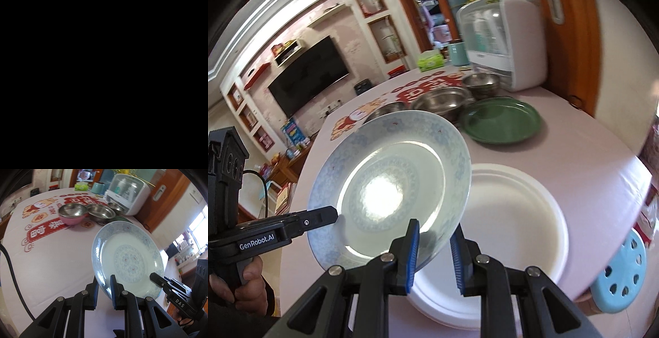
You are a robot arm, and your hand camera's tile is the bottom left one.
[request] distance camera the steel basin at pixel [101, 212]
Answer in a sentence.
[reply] From the look of it, the steel basin at pixel [101, 212] is 38.7 centimetres from the camera.
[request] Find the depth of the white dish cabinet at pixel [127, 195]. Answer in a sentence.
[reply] From the look of it, the white dish cabinet at pixel [127, 195] is 38.1 centimetres from the camera.
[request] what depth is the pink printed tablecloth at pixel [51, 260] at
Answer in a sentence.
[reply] The z-distance from the camera to the pink printed tablecloth at pixel [51, 260] is 20.8 centimetres.
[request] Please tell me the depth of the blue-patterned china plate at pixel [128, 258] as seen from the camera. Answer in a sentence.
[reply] The blue-patterned china plate at pixel [128, 258] appears at a camera distance of 15.7 centimetres.
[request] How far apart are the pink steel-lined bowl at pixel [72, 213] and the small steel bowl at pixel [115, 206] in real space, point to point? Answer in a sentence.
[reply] Measured point to point, the pink steel-lined bowl at pixel [72, 213] and the small steel bowl at pixel [115, 206] are 28.2 centimetres apart.
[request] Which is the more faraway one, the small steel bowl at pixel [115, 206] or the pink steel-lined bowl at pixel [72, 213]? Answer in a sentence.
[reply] In terms of distance to the camera, between the small steel bowl at pixel [115, 206] and the pink steel-lined bowl at pixel [72, 213] the larger belongs to the small steel bowl.
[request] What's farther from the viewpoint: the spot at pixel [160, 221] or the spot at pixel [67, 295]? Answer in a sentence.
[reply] Comparing how far the spot at pixel [160, 221] and the spot at pixel [67, 295] are from the camera, the farther is the spot at pixel [160, 221].
